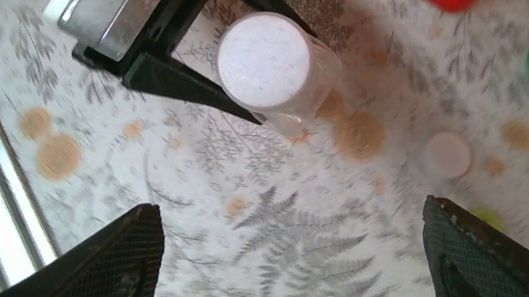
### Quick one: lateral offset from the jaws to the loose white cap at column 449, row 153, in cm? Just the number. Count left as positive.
-13.8

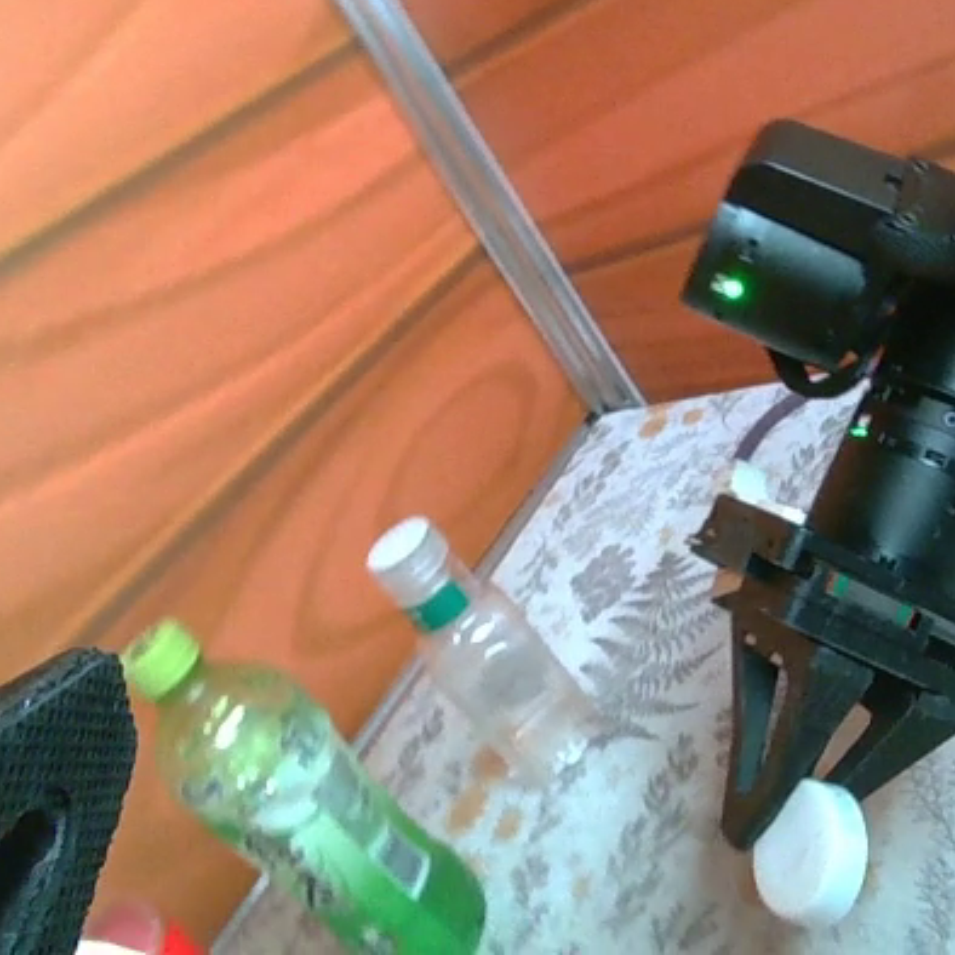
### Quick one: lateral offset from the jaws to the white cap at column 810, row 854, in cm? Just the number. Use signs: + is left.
-6.9

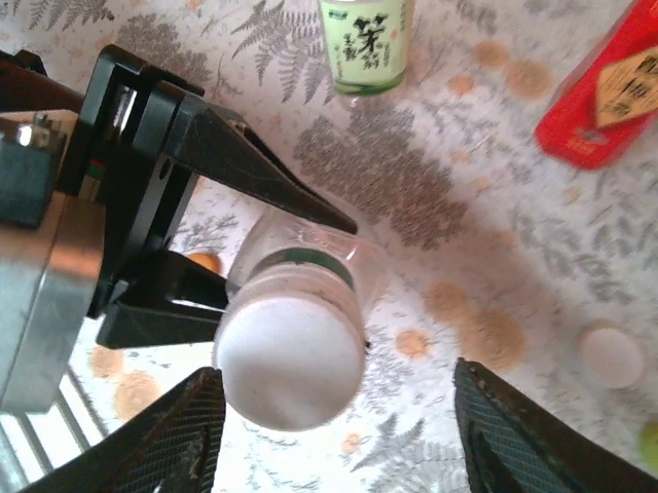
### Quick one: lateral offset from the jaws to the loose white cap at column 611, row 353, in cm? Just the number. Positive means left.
-18.5

